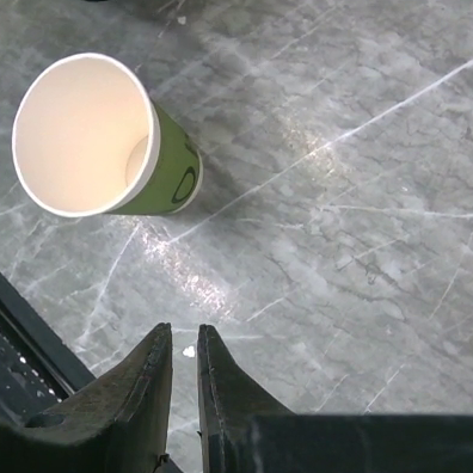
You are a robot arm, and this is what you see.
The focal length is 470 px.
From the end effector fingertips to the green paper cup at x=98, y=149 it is 21.1 cm.
